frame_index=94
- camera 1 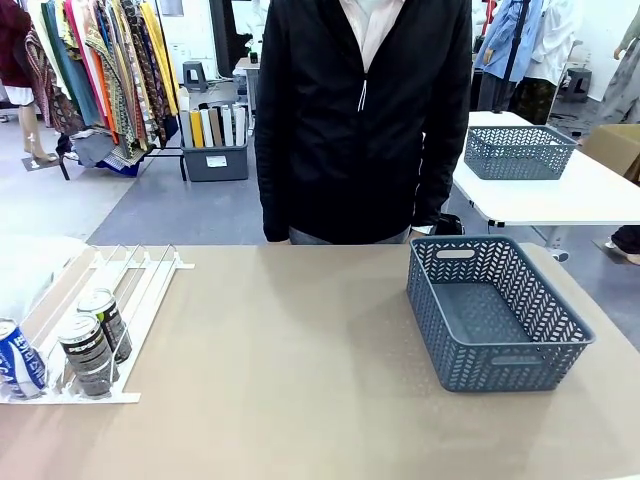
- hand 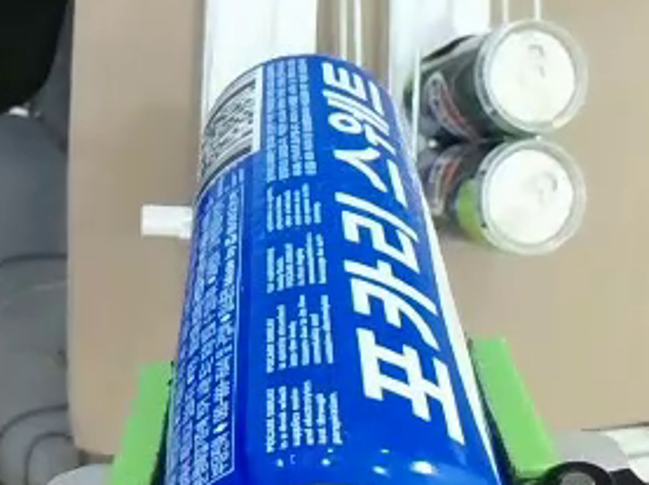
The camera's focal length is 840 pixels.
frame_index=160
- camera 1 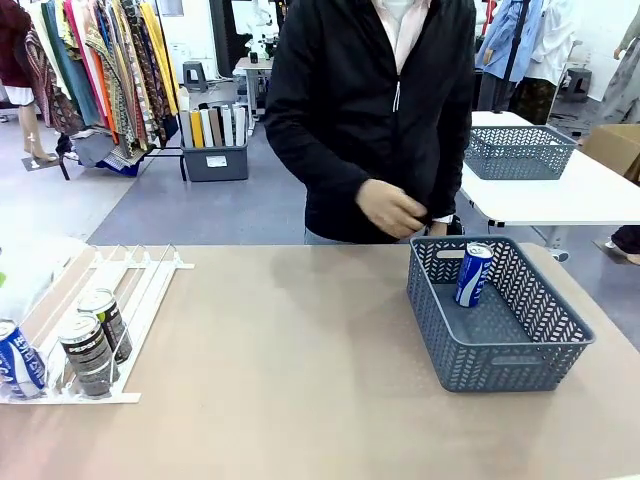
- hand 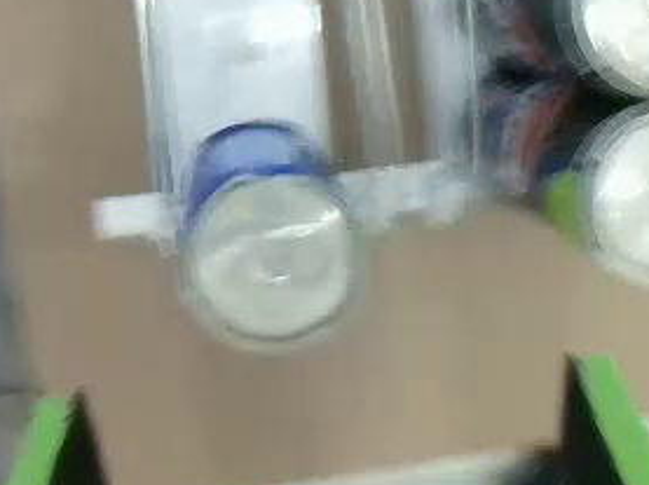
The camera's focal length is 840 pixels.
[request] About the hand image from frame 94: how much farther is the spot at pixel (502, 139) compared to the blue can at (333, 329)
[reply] 30.0 cm
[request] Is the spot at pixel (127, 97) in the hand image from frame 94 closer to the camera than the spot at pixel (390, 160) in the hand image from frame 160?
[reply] no
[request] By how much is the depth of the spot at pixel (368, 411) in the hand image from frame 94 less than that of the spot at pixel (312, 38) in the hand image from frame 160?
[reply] 23.8 cm
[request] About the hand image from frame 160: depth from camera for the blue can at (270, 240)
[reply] 22.7 cm
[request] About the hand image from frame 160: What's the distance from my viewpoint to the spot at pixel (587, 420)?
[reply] 12.7 cm
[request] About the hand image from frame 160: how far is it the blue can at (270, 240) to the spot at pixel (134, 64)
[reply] 15.4 cm
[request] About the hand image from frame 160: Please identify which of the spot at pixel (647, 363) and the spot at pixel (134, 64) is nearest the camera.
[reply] the spot at pixel (134, 64)
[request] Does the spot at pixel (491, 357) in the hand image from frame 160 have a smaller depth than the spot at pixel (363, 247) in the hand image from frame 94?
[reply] no
